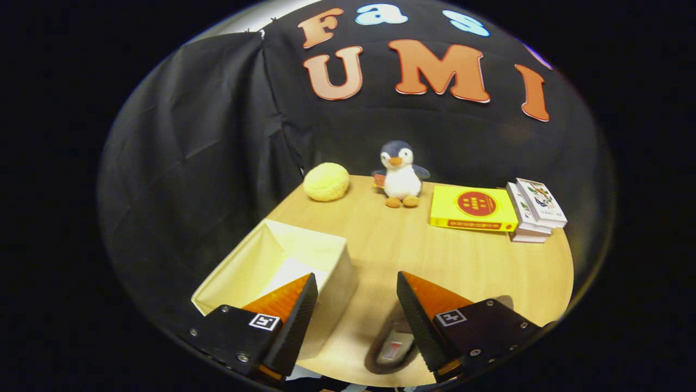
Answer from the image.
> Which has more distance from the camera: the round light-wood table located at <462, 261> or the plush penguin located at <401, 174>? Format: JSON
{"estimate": "plush penguin"}
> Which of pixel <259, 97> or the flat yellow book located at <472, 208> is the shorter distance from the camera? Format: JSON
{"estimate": "flat yellow book located at <472, 208>"}
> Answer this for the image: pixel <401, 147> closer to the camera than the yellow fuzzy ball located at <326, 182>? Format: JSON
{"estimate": true}
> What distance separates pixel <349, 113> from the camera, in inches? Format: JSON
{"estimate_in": 27.4}
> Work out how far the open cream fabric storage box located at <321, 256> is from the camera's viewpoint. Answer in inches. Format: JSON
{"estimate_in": 12.8}
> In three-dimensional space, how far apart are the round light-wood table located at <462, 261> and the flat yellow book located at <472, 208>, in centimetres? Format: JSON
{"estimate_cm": 17.5}
